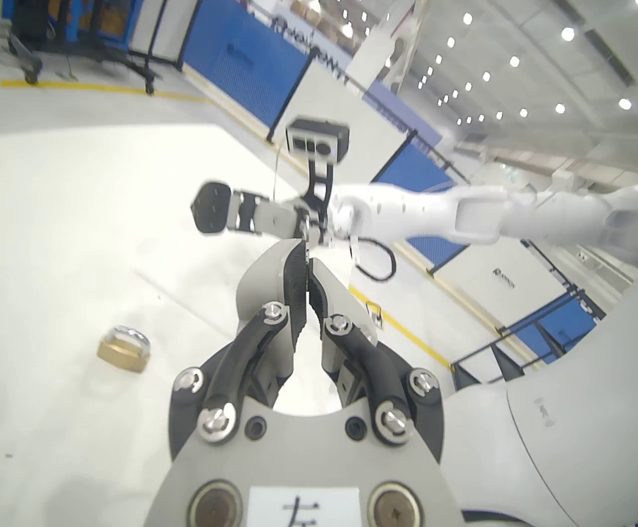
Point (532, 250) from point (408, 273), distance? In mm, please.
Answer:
About 1888 mm.
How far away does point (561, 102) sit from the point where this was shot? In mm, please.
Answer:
Roughly 3740 mm from the viewpoint.
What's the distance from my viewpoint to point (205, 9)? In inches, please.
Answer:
Close to 102.7 in.
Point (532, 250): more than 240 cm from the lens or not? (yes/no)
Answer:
yes
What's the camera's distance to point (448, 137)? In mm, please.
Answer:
Depth: 5550 mm.
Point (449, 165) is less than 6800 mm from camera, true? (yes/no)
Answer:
yes
